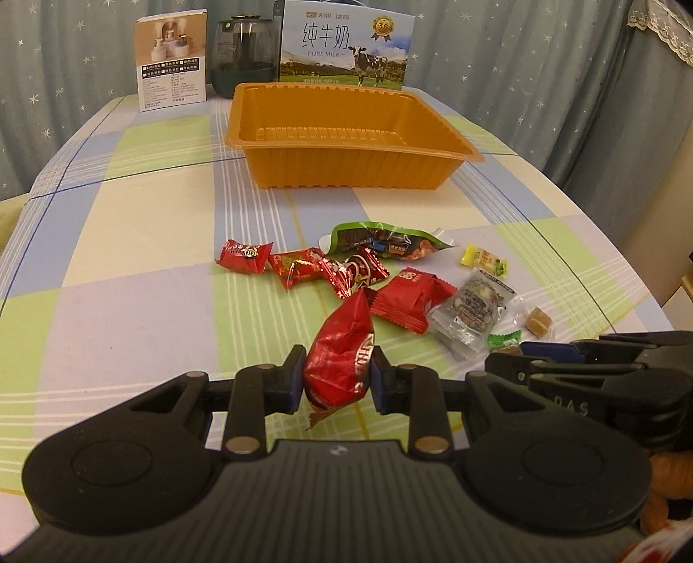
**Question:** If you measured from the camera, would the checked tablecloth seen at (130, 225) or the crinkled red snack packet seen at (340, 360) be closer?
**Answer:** The crinkled red snack packet.

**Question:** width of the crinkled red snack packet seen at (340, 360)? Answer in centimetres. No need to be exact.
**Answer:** 3cm.

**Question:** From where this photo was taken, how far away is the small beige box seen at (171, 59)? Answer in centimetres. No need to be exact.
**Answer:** 43cm.

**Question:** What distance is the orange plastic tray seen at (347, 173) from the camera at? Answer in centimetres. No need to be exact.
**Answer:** 32cm.

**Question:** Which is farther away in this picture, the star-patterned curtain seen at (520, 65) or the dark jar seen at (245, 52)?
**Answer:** The star-patterned curtain.

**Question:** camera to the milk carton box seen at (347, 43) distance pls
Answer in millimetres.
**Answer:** 521mm.

